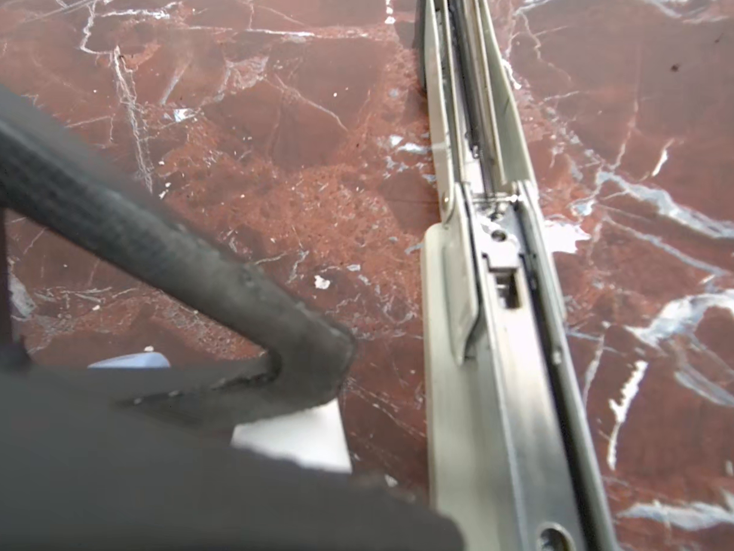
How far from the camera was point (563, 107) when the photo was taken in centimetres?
19.1

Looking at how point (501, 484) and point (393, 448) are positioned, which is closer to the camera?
point (501, 484)

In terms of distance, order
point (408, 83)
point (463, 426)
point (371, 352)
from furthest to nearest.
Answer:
point (408, 83), point (371, 352), point (463, 426)

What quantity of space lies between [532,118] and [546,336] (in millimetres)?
113

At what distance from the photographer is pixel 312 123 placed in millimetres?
191

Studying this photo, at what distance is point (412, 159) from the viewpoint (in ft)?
0.579

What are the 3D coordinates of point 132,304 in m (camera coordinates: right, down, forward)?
(-0.088, 0.010, 0.137)

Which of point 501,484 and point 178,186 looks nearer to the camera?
point 501,484

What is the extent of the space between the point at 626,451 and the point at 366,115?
0.491 ft

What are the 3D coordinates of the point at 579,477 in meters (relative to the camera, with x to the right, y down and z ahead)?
(0.041, 0.038, 0.088)

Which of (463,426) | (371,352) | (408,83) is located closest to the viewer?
(463,426)

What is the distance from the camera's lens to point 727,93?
0.192m

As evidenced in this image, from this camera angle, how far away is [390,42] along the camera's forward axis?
0.223 m

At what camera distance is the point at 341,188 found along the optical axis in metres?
0.168

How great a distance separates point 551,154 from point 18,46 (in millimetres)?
329

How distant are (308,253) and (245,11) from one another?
18.2 centimetres

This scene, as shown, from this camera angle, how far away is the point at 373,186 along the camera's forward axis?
16.8 cm

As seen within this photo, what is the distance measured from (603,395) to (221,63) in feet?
0.732

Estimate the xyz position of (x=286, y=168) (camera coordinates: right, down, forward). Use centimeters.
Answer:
(-3.6, -4.3, 17.5)

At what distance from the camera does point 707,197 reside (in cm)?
16.4

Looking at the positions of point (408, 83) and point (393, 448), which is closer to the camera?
point (393, 448)

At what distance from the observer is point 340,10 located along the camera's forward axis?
243mm

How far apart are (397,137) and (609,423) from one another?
0.403 feet
